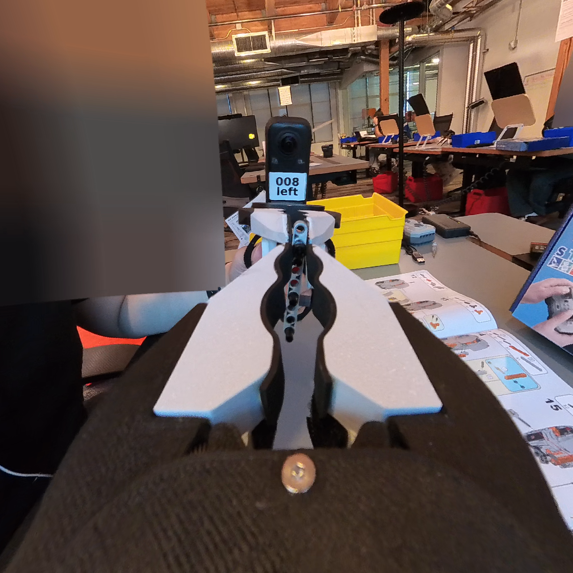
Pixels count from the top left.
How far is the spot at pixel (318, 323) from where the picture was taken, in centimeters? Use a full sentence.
From the lens, the spot at pixel (318, 323) is about 41.3 centimeters away.
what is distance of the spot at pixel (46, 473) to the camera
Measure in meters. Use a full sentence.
Relative to the camera, the spot at pixel (46, 473) sits at a depth of 0.261 meters.
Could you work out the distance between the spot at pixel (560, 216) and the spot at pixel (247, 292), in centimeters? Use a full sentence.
distance from the spot at pixel (560, 216) to the spot at pixel (247, 292) is roughly 323.6 centimeters
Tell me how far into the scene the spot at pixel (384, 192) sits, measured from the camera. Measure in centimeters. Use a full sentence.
The spot at pixel (384, 192) has a depth from the camera of 453.4 centimeters.
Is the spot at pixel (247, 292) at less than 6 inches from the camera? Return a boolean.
true
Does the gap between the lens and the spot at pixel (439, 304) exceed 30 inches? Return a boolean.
false
